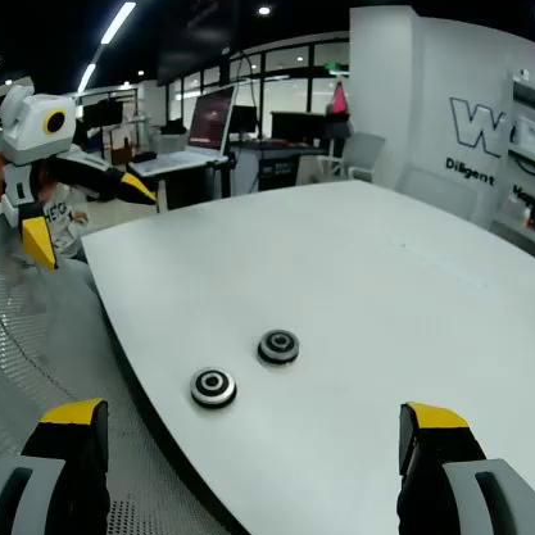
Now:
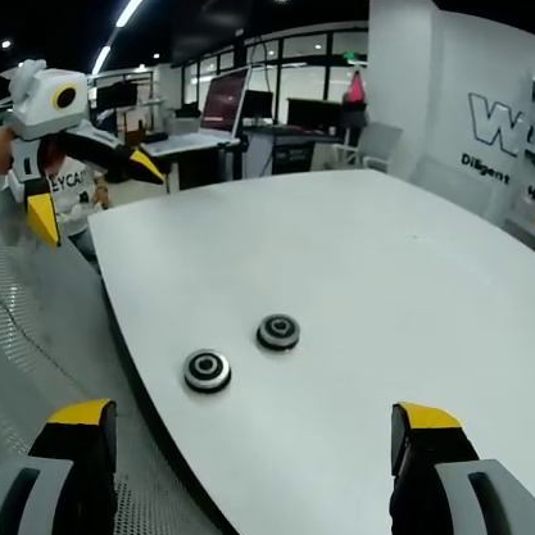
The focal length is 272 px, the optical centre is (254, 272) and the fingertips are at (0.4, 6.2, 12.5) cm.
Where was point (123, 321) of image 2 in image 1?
[127, 344]
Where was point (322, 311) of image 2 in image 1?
[319, 324]
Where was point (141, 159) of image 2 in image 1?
[132, 181]
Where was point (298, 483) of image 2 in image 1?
[307, 491]
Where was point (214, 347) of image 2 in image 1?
[218, 364]
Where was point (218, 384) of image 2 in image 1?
[225, 400]
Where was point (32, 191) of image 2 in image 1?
[27, 215]
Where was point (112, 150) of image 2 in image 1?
[103, 174]
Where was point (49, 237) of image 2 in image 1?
[46, 260]
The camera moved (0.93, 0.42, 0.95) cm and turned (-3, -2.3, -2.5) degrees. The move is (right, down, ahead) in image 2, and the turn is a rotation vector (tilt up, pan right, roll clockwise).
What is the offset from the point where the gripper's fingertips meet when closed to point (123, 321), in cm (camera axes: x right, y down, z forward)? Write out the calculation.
In image 1: (127, 344)
Lens distortion: too large to triangulate
Depth by eye ~ 29.0 cm
Right of the camera ~ -15.4 cm
Down from the camera ~ 5.8 cm
From the fingertips = (right, down, depth) - fingertips = (-15.4, 5.8, 29.0) - (0.4, 6.2, 12.5) = (-15.8, -0.4, 16.5) cm
Between the fingers? no
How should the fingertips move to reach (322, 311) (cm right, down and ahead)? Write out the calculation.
In image 1: (319, 324)
Lens distortion: small
With the camera's turn undone = (319, 324) rotated by (3, 2.3, 2.5) degrees = (328, 313)
Parallax in x = 328 - 322 = 6 px, too small to triangulate
Depth by eye ~ 32.6 cm
Right of the camera ~ 8.4 cm
Down from the camera ~ 4.8 cm
From the fingertips = (right, down, depth) - fingertips = (8.4, 4.8, 32.6) - (0.4, 6.2, 12.5) = (8.0, -1.4, 20.1) cm
Between the fingers? no
